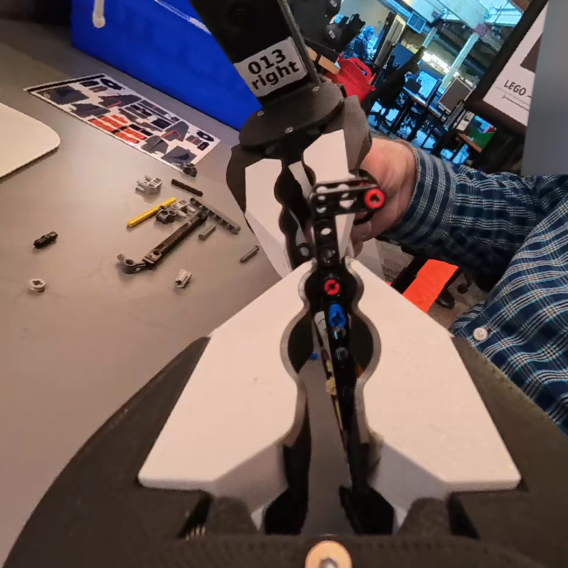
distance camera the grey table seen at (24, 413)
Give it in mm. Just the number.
187
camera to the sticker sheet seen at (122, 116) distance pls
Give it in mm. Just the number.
469
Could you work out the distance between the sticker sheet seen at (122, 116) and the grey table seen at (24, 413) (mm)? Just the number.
380
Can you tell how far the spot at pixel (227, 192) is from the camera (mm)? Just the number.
448
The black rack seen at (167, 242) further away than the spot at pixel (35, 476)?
Yes.
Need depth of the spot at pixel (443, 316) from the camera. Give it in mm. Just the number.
2177
